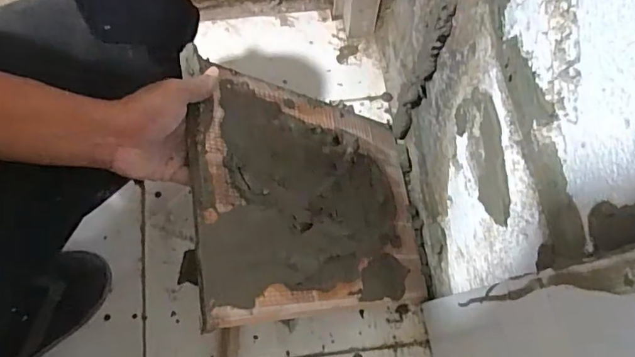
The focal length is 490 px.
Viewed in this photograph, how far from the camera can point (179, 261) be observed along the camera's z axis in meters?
0.674

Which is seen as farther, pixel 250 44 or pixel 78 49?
pixel 250 44

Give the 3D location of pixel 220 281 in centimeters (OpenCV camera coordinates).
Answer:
(-8.0, 8.6, 40.9)

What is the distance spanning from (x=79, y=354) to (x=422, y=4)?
60.4 cm

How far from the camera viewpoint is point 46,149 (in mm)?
370

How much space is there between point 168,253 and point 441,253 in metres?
0.362

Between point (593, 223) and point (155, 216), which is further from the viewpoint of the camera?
point (155, 216)

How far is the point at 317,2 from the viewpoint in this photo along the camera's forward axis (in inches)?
31.35

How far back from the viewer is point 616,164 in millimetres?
246

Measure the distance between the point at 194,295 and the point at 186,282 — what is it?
0.022m

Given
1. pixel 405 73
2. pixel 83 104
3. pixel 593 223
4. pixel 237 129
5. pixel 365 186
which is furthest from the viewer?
pixel 405 73

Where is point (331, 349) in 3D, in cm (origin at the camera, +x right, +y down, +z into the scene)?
(1.7, 21.9, 63.5)

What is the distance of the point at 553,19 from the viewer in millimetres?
283

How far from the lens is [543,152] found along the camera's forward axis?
31.6 centimetres

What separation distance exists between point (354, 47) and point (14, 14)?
0.486m

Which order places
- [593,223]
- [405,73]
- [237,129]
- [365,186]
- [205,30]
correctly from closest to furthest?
[593,223] → [237,129] → [365,186] → [405,73] → [205,30]

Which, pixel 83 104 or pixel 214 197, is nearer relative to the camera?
pixel 83 104

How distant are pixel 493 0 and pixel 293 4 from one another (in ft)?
1.614

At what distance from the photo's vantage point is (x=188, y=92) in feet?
1.341

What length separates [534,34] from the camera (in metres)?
0.306

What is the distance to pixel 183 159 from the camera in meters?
0.445

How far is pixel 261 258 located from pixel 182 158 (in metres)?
0.115

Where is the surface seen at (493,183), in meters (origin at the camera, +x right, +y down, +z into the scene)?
(0.138, 0.004, 0.387)
